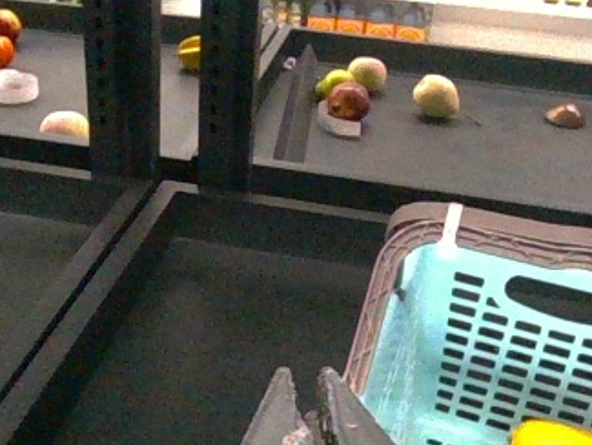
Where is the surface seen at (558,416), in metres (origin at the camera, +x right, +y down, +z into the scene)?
(0.228, 0.169, 0.647)

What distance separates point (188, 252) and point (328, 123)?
50.9 centimetres

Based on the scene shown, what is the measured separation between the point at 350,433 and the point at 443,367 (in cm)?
60.1

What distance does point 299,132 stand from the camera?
51.06 inches

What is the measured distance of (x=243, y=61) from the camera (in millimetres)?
886

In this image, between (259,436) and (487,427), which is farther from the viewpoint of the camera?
(487,427)

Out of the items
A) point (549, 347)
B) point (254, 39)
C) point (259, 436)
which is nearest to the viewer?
point (259, 436)

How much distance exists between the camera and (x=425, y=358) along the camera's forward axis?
25.99 inches

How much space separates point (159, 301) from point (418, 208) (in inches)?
18.30

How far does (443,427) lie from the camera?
0.677m

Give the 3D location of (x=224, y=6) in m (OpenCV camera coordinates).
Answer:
(-0.084, -0.253, 0.853)

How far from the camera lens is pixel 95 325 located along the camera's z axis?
2.358 ft

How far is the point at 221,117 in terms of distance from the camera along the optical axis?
921 millimetres

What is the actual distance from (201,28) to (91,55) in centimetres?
14.1

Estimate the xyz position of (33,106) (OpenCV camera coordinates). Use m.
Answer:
(-0.485, -0.214, 1.315)

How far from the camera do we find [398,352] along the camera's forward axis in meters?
0.532

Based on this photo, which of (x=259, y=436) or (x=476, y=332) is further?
(x=476, y=332)

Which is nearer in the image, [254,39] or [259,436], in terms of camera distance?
[259,436]

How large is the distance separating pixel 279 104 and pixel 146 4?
0.580 m

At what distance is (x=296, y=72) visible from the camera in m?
1.580

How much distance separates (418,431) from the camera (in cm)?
66.9

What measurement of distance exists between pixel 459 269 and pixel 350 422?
0.546 metres

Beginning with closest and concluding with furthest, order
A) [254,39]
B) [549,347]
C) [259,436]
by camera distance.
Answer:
[259,436] < [549,347] < [254,39]
